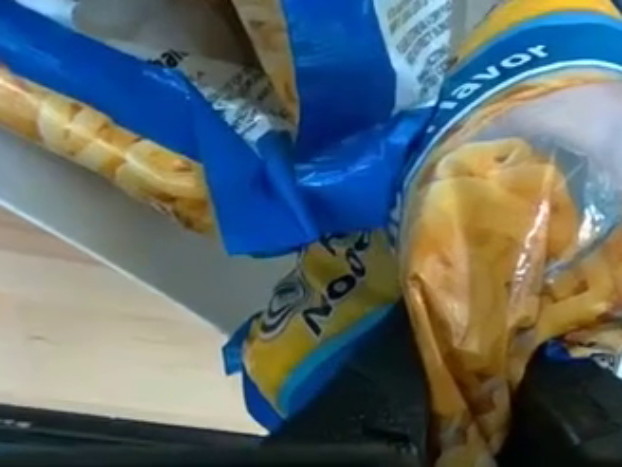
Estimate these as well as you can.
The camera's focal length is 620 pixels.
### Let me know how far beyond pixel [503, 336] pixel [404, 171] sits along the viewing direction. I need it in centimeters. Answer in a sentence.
Taking pixel [503, 336] as the reference, pixel [404, 171] is farther away by 2.2 cm.

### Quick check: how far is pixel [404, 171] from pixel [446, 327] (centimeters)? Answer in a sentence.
Taking depth into account, pixel [404, 171] and pixel [446, 327] are 3.0 cm apart.

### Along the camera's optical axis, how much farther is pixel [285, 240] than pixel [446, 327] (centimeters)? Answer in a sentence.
The depth gap between pixel [446, 327] and the farther pixel [285, 240] is 2.9 cm.

